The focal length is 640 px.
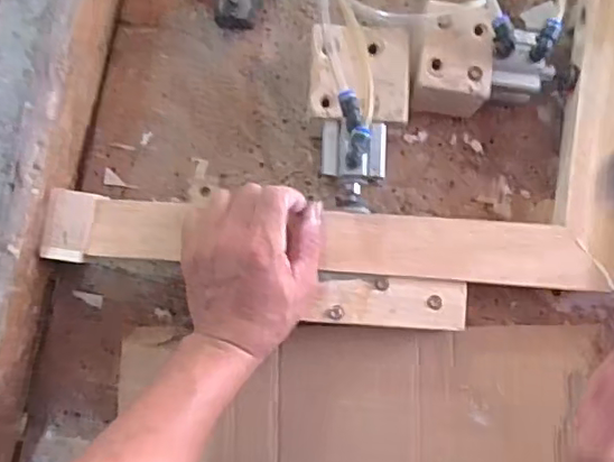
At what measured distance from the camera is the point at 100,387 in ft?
1.89

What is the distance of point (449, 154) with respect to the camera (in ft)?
1.97

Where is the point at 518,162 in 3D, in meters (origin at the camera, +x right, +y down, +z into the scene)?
(0.200, -0.065, 0.598)

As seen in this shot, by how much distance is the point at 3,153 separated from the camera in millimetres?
498

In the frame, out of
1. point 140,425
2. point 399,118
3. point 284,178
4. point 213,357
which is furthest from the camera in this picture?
point 284,178

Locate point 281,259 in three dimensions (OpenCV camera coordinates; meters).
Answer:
(-0.018, 0.022, 0.485)

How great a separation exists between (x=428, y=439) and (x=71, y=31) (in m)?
0.45

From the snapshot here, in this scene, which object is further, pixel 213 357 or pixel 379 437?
pixel 379 437

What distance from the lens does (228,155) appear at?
593mm

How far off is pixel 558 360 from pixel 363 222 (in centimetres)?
21.5

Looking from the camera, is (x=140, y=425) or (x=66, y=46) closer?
(x=140, y=425)

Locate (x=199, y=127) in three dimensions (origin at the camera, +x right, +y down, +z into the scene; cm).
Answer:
(-9.6, -9.4, 59.2)

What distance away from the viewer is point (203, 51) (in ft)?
1.96

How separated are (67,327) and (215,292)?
0.17 metres

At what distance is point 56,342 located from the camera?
0.58 meters

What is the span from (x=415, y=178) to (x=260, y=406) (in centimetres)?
25.0

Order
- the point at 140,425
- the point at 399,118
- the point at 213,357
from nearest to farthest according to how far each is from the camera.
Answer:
the point at 140,425 < the point at 213,357 < the point at 399,118

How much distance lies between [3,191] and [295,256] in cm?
22.3

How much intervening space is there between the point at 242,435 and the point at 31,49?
35.8 centimetres

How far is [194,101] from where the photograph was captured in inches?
23.35

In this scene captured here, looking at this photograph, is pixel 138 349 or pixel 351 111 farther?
pixel 138 349

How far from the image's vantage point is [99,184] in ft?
1.95

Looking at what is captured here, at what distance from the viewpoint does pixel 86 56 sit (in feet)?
1.81
